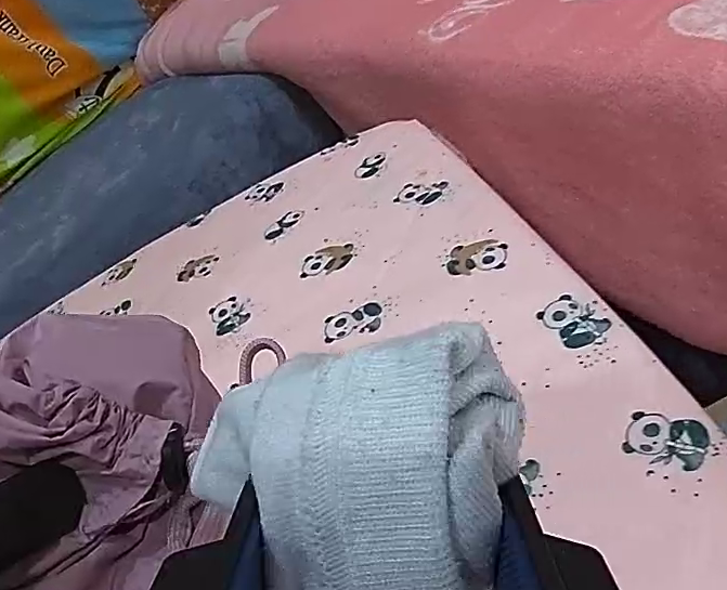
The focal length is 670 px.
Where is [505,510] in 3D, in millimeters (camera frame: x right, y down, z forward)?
(23, 34, 102)

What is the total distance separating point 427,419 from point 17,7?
3.370 ft

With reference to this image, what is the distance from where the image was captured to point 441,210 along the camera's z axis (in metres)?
0.409

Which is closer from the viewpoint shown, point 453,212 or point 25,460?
point 25,460

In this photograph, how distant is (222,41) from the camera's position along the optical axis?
84.1 centimetres

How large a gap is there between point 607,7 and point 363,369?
1.359 ft

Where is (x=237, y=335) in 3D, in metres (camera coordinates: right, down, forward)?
(-0.075, 0.024, 0.399)

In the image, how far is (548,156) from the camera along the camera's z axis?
0.488 metres

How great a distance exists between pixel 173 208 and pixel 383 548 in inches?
27.03

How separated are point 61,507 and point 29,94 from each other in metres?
0.965

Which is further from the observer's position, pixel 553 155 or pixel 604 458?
pixel 553 155

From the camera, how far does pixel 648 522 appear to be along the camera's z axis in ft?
0.703

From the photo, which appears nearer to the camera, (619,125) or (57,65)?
(619,125)

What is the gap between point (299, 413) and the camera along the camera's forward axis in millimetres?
116

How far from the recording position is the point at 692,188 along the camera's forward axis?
39.3 cm

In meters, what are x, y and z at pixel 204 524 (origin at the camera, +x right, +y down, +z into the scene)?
(-0.040, 0.056, 0.156)

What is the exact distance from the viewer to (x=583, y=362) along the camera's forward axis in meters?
0.280

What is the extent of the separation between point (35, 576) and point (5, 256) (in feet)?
2.327

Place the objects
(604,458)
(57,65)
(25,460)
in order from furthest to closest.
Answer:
(57,65) > (604,458) > (25,460)

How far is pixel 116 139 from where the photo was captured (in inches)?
35.16

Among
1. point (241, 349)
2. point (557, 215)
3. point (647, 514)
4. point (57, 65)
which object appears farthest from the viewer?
point (57, 65)

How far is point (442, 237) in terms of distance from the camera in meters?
0.388

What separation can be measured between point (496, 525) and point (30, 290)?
26.49 inches
